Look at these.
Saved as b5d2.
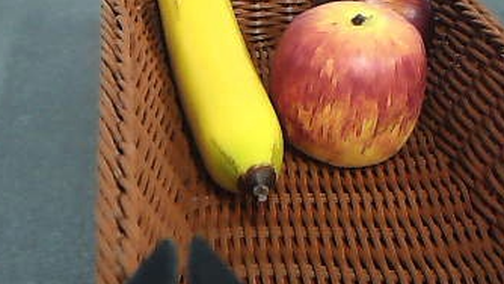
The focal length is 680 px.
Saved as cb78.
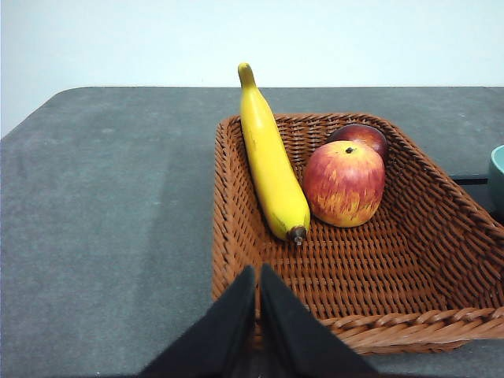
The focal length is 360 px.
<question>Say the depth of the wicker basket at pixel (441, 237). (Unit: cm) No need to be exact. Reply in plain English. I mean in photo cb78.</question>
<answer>Maybe 28 centimeters.</answer>
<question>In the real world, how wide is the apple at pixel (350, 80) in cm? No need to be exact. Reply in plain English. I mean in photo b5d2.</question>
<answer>7 centimeters, roughly.</answer>
